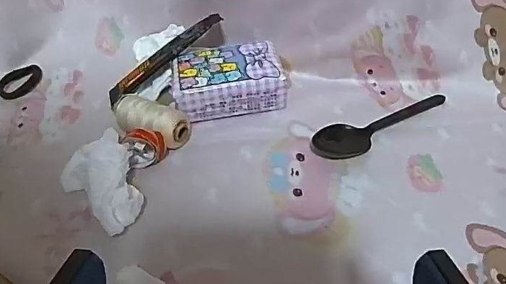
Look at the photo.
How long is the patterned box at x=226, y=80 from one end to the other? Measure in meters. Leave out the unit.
0.073

